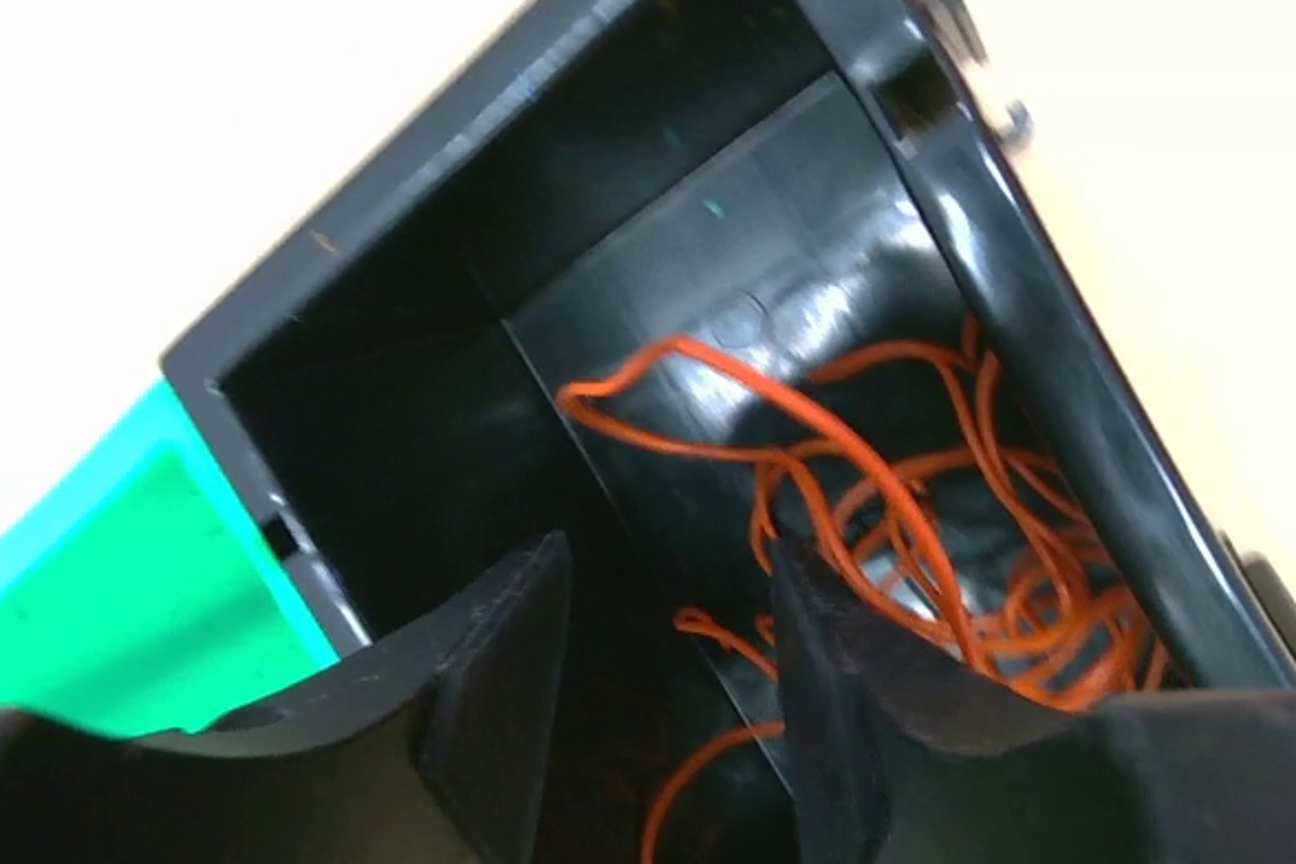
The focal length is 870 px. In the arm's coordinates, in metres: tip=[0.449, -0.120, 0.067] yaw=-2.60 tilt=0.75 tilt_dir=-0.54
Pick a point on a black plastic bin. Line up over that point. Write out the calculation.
Black plastic bin: pixel (726, 142)
Going straight down, the gripper lands at: (753, 487)
Gap right in the picture ≈ -0.004 m
Gap up in the picture ≈ 0.070 m
Picture right, in the arm's axes = (cos(yaw), sin(yaw)) = (cos(-2.60), sin(-2.60)) = (-0.857, -0.516)
Picture up, in the arm's axes = (-sin(yaw), cos(yaw)) = (0.516, -0.857)
Move = gap right · picture right + gap up · picture up = -0.004 · (-0.857, -0.516) + 0.070 · (0.516, -0.857) = (0.040, -0.058) m
New position = tip + move = (0.449, -0.120) + (0.040, -0.058) = (0.489, -0.178) m
Length of the move = √(0.040² + (-0.058)²) = 0.070 m
Lined up already (within 0.02 m)? 0.070 ≥ 0.02, so no
